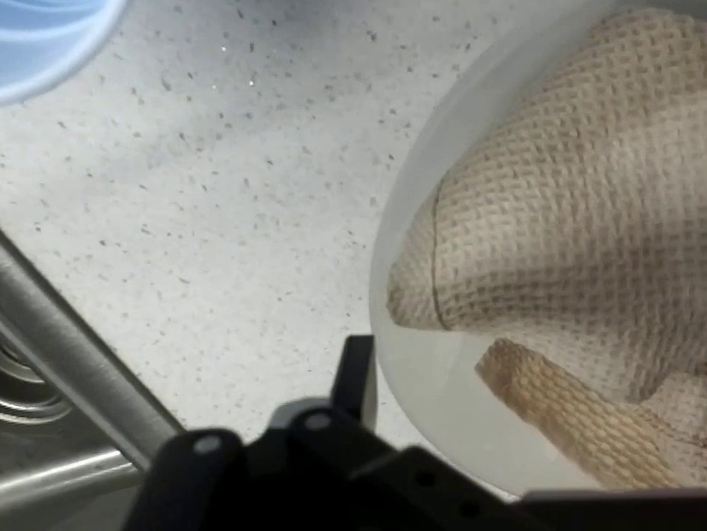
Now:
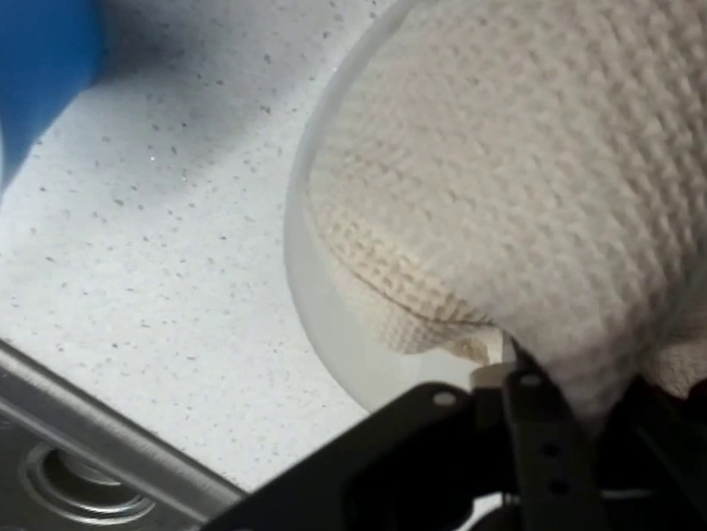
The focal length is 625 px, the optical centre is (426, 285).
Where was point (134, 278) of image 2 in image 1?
[152, 176]
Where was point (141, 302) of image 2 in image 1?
[151, 205]
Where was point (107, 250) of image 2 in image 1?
[132, 135]
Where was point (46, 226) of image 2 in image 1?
[71, 86]
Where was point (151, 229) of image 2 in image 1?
[193, 127]
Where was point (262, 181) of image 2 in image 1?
[336, 114]
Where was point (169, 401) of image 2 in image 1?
[142, 319]
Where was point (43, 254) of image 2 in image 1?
[55, 117]
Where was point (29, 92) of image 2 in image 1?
out of view
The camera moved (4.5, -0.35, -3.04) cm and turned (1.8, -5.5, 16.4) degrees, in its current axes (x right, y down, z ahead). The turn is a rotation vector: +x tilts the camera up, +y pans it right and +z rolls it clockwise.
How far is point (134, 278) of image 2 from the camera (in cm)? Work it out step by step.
Same point in image 1: (152, 176)
Lens distortion: small
Without the rotation = (152, 176) rotated by (-1.8, 5.5, -16.4) degrees = (205, 270)
Shift in x = 205 − 134 = 71 px
Pixels from centre = 205 − 426 = -221 px
Depth = (focal length × move right − pixels from centre × move ahead) / shift = (625 × 4.5 − (-221) × (-3.04)) / 71 = (2812.5 − 671.84) / 71 = 2140.66 / 71 = 30.2 cm
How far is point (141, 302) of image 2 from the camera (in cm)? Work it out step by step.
Same point in image 1: (151, 205)
Lens distortion: small
Without the rotation = (151, 205) rotated by (-1.8, 5.5, -16.4) degrees = (212, 297)
Shift in x = 212 − 141 = 71 px
Pixels from centre = 212 − 426 = -214 px
Depth = (focal length × move right − pixels from centre × move ahead) / shift = (625 × 4.5 − (-214) × (-3.04)) / 71 = (2812.5 − 650.56) / 71 = 2161.94 / 71 = 30.4 cm
